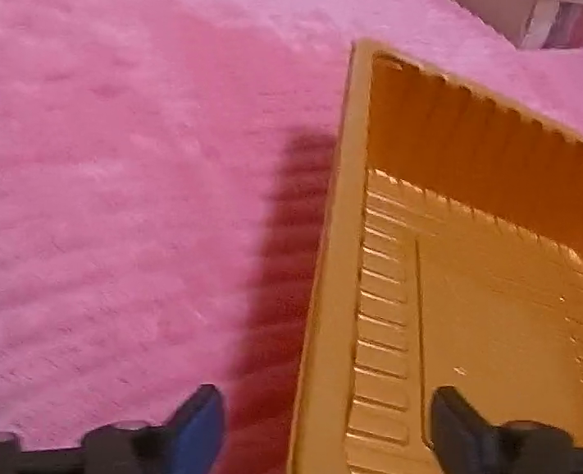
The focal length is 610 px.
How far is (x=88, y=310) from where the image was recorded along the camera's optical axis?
217mm

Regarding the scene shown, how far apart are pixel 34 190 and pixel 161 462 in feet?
0.62

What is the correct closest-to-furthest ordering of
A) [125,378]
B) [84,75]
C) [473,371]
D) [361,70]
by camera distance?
[125,378] < [473,371] < [361,70] < [84,75]

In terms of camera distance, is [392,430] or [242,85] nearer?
[392,430]

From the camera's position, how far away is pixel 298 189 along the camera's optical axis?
1.029 feet

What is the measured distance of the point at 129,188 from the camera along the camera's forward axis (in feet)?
0.89

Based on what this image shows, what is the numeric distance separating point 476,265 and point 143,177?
0.574 ft

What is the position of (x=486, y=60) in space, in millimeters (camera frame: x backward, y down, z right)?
(-545, -170, 184)

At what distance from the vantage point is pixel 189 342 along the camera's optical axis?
222mm

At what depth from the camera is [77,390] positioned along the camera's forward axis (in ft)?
0.63

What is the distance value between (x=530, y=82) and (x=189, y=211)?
0.40 m

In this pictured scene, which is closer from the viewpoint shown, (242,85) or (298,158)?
(298,158)

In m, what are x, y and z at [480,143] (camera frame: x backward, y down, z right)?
(-0.328, -0.053, 0.105)

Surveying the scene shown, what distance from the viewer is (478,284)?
0.30m

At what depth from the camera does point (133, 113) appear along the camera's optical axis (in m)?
0.31

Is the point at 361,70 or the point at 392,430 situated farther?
the point at 361,70

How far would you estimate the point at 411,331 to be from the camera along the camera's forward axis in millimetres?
262

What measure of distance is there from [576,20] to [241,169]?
56.0 cm

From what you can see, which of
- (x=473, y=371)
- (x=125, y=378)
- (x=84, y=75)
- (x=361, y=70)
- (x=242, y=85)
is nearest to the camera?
(x=125, y=378)

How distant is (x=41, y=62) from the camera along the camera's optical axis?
322 millimetres

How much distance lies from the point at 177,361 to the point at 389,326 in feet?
0.31

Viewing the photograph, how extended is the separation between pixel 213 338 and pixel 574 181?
9.06 inches

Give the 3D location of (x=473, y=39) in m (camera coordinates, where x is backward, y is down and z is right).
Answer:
(-0.577, -0.202, 0.182)
